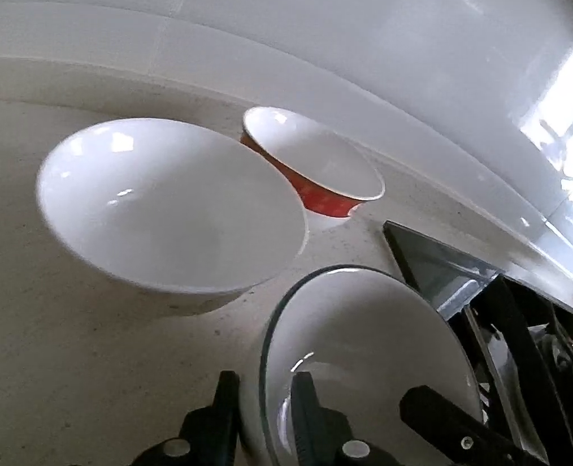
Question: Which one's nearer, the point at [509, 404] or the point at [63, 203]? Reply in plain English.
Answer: In the depth comparison of the point at [509, 404] and the point at [63, 203], the closer one is the point at [63, 203].

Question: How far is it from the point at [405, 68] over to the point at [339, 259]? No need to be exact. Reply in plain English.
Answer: The estimated distance from the point at [339, 259] to the point at [405, 68] is 21 cm.

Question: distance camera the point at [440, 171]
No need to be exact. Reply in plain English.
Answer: Relative to the camera, the point at [440, 171] sits at a depth of 39 cm.

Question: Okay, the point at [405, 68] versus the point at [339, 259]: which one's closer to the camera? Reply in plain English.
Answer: Between the point at [339, 259] and the point at [405, 68], the nearer to the camera turns out to be the point at [339, 259].

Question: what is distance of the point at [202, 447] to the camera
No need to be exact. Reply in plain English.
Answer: The estimated depth of the point at [202, 447] from the camera is 7 cm.

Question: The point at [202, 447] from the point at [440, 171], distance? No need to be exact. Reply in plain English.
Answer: Between the point at [202, 447] and the point at [440, 171], the distance is 41 cm.

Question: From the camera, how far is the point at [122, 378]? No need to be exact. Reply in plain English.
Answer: The distance from the camera to the point at [122, 378] comes out to 12 cm.

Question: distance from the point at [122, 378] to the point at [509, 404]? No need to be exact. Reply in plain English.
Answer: Between the point at [122, 378] and the point at [509, 404], the distance is 27 cm.

